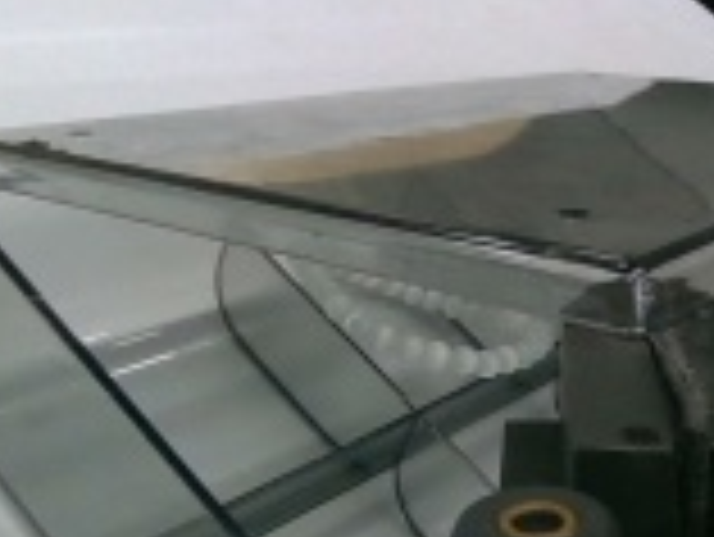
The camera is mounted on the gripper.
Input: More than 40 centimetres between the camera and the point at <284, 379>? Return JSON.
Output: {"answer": false}
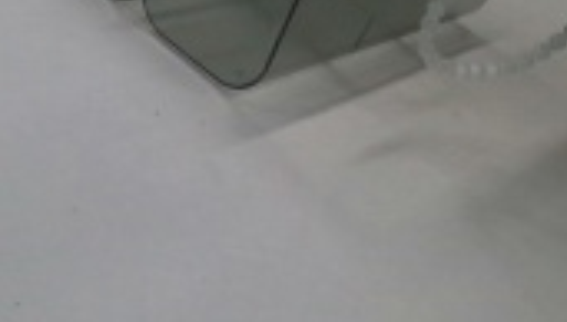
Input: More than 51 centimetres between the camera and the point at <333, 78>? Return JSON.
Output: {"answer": false}
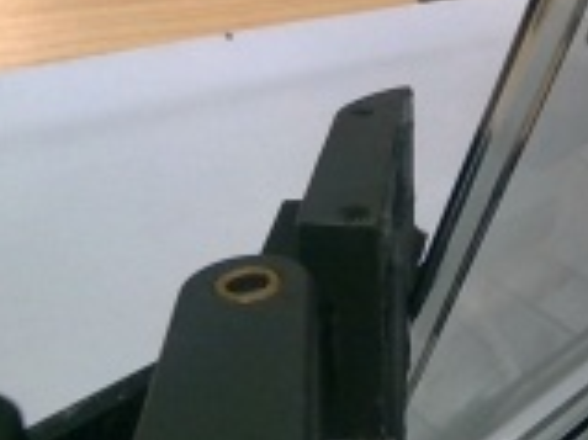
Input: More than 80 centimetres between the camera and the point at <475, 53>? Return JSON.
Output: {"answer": false}
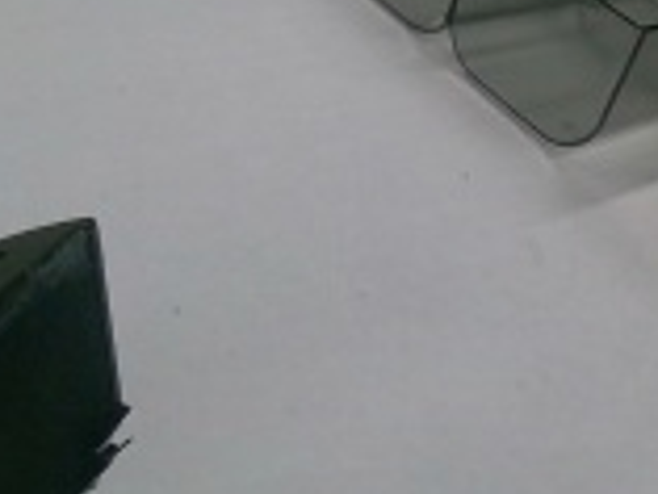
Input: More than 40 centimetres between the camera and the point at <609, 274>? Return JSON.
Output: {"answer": false}
